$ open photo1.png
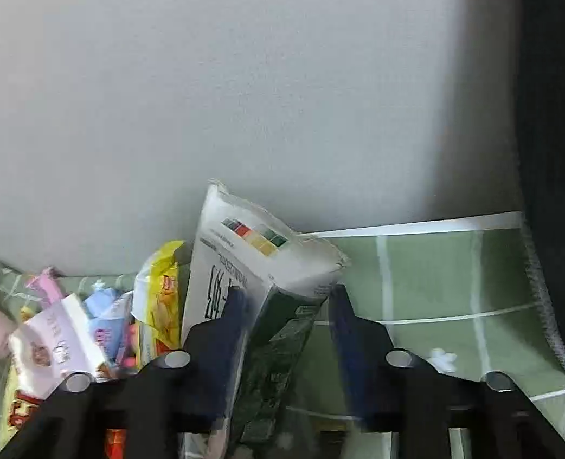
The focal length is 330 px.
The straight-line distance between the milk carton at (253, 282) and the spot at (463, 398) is 8.0 centimeters.
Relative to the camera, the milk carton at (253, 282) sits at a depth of 12.0 centimeters.
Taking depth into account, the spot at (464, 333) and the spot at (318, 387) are 7.6 centimeters apart.
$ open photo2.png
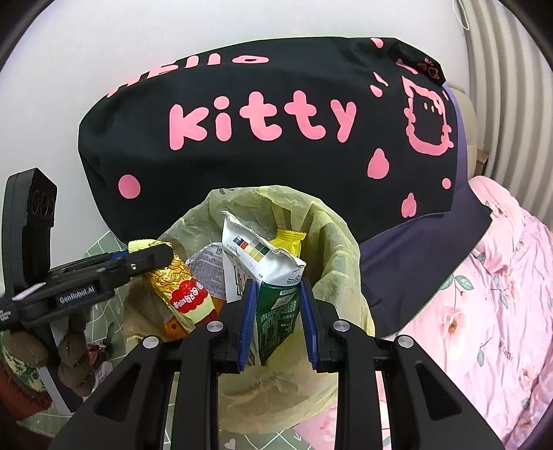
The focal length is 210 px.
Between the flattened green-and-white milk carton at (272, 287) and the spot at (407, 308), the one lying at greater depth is the spot at (407, 308).
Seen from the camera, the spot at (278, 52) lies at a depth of 26.9 centimeters.
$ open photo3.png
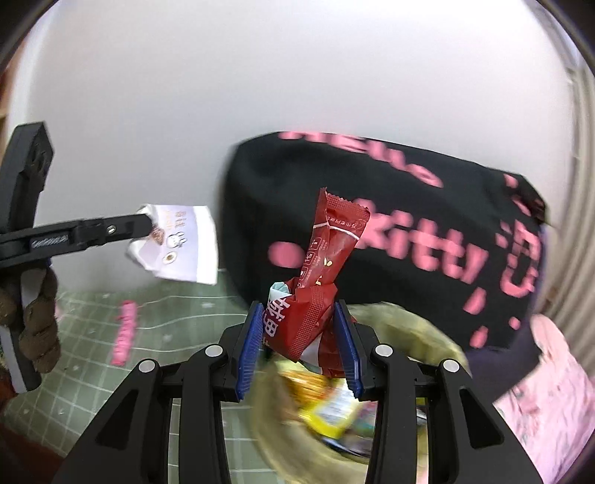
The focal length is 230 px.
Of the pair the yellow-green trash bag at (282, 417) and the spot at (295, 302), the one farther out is the yellow-green trash bag at (282, 417).
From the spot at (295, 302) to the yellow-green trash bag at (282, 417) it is 13.5 centimeters.
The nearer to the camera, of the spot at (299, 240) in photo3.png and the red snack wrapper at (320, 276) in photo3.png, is the red snack wrapper at (320, 276) in photo3.png.
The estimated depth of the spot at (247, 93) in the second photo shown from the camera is 23.6 centimeters.
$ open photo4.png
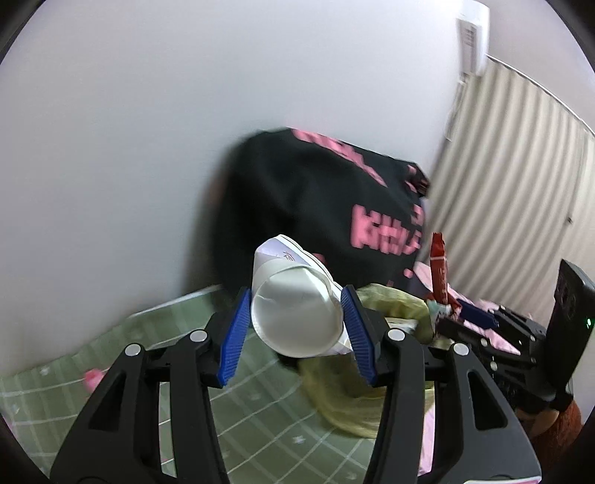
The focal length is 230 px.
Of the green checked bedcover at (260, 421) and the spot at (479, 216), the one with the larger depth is the spot at (479, 216).
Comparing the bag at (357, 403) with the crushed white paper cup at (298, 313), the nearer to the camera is the crushed white paper cup.
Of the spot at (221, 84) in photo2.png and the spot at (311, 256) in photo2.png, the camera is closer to the spot at (311, 256) in photo2.png.
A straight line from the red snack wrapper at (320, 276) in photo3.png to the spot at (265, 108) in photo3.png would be 29.0 centimeters long.
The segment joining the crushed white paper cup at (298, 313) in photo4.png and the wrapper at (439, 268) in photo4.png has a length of 16.0 centimeters.
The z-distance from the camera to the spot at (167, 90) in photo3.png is 24.4 centimeters.
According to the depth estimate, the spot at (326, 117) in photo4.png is 32.7 centimeters from the camera.
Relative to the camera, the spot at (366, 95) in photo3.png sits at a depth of 30.4 centimeters.
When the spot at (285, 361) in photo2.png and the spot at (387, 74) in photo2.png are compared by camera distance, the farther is the spot at (387, 74) in photo2.png.
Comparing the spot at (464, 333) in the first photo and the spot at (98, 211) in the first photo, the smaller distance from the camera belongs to the spot at (464, 333) in the first photo.
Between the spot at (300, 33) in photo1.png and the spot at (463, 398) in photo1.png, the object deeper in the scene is the spot at (300, 33) in photo1.png.
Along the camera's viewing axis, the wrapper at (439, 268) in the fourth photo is 19.1 centimeters out.
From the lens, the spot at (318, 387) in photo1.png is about 14.9 centimeters away.
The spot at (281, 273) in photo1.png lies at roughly 11.7 centimeters from the camera.
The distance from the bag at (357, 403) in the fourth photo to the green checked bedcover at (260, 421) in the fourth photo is 13.2 centimeters.
